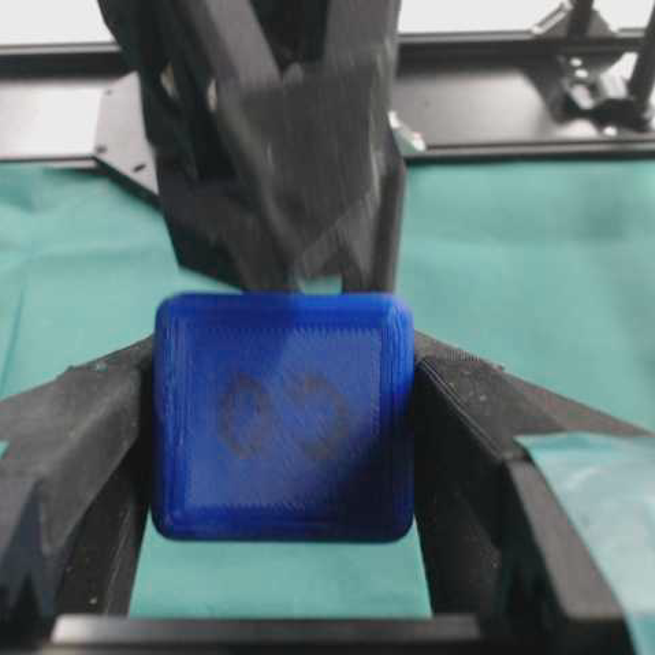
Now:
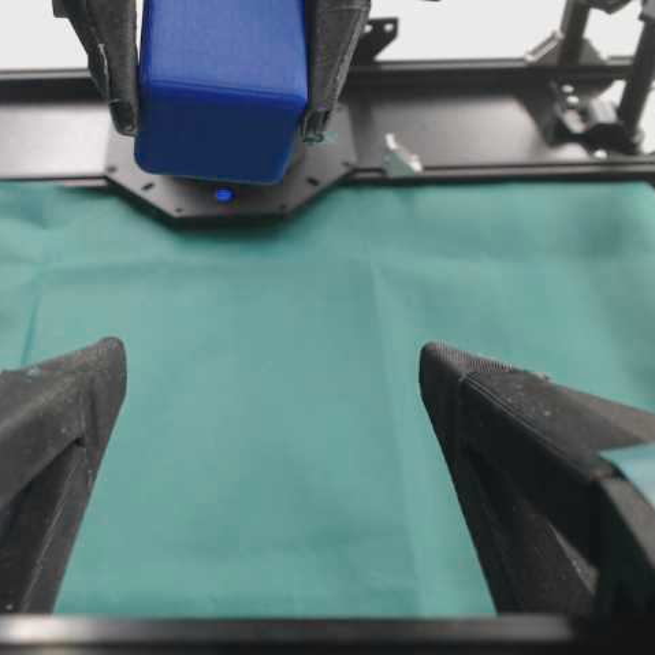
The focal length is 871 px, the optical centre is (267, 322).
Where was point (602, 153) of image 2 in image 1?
[612, 131]
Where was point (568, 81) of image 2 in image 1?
[576, 54]
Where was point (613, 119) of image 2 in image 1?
[623, 94]
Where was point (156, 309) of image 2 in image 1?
[148, 298]
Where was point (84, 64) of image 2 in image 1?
[78, 40]
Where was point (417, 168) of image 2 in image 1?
[420, 147]
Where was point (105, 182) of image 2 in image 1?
[95, 163]
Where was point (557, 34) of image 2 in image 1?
[565, 5]
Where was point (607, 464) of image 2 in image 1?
on the gripper
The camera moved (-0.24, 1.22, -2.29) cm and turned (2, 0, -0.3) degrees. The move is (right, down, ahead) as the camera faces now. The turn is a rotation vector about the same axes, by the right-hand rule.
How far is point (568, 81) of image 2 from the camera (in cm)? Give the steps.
Same point in image 1: (576, 54)
Lens distortion: small
Corrected for the turn = (576, 54) rotated by (-2, 0, 0.3) degrees = (574, 89)
Disparity in y = 89 - 81 = 8 px, too small to triangulate
Estimated depth: about 80.5 cm
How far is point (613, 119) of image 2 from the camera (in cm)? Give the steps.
Same point in image 1: (623, 94)
Lens distortion: small
Corrected for the turn = (623, 94) rotated by (-2, 0, 0.3) degrees = (621, 128)
Disparity in y = 128 - 119 = 9 px, too small to triangulate
Estimated depth: about 74.6 cm
